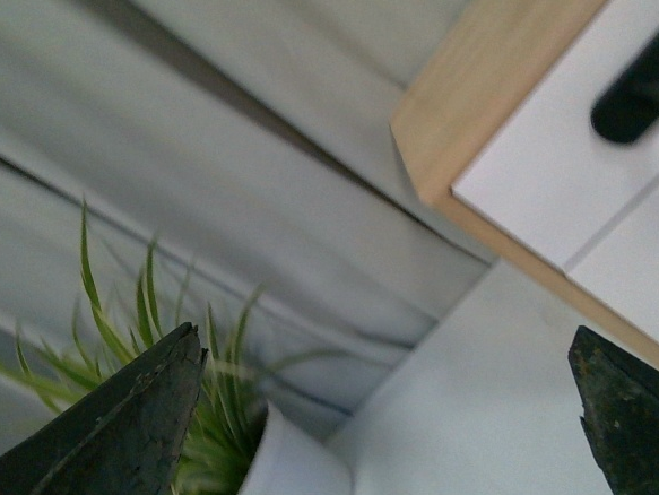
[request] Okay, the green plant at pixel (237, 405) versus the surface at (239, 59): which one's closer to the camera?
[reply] surface at (239, 59)
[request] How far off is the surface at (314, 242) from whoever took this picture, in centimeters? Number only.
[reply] 51.2
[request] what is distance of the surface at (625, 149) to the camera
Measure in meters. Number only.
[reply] 0.207
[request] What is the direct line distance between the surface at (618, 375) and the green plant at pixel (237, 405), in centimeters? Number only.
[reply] 50.4
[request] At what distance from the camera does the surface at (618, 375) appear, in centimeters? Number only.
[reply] 8.1
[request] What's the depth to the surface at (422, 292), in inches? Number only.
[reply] 21.4
